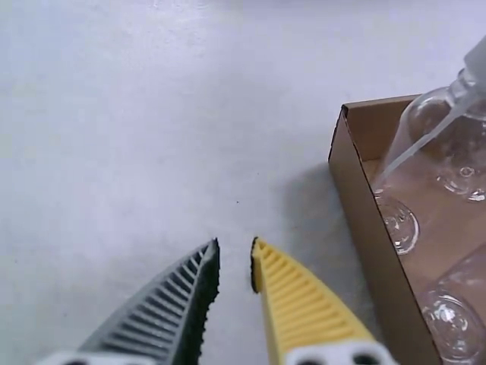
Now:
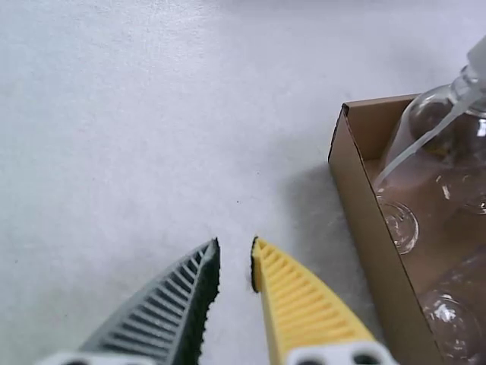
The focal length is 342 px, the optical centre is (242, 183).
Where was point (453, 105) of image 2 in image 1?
[451, 108]
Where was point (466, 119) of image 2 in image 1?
[464, 122]
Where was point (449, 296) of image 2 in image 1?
[449, 296]
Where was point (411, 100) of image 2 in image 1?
[410, 102]
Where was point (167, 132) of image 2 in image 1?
[166, 133]
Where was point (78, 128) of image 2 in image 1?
[78, 129]
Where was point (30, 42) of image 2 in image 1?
[30, 43]
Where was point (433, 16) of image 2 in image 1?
[432, 16]
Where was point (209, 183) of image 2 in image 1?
[209, 184]
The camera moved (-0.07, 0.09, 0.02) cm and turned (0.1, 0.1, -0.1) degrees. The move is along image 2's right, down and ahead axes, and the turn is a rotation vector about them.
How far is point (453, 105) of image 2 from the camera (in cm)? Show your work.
Same point in image 1: (451, 108)
Lens distortion: small
Corrected for the turn = (451, 108) rotated by (-0.1, -0.1, 0.1) degrees = (450, 109)
Shift in y = 109 - 105 = 4 px, too small to triangulate
Estimated depth: about 12.7 cm
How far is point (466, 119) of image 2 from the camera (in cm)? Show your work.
Same point in image 1: (464, 122)
Lens distortion: small
Corrected for the turn = (464, 122) rotated by (-0.1, -0.1, 0.1) degrees = (463, 123)
Shift in y = 123 - 119 = 4 px, too small to triangulate
Estimated depth: about 12.7 cm
